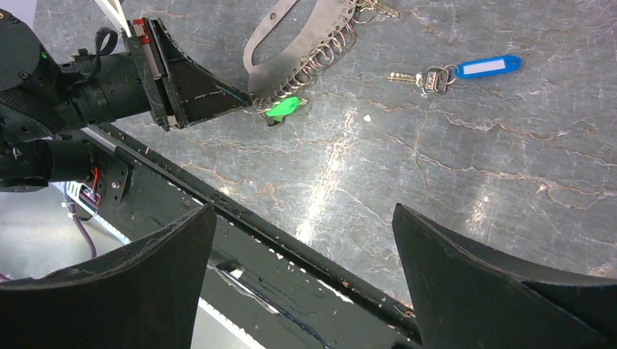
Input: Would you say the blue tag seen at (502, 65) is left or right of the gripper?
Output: From what I can see, right.
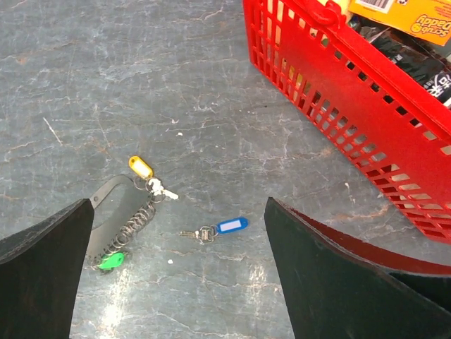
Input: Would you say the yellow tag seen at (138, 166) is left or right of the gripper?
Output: From what I can see, left.
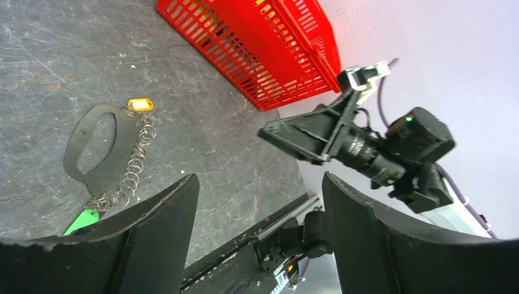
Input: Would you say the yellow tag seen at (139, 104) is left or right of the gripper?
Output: From what I can see, left.
